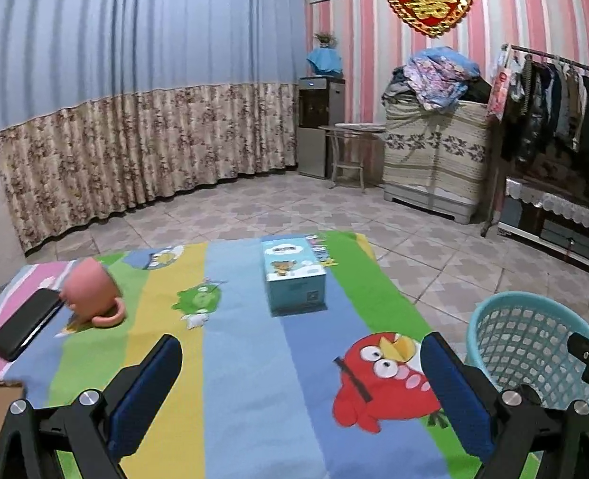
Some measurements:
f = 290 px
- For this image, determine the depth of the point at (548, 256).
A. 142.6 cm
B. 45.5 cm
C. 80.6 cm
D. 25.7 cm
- A
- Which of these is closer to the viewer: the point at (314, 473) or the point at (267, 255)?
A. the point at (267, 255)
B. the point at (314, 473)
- B
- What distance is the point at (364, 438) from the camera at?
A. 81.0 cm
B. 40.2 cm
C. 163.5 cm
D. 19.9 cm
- D
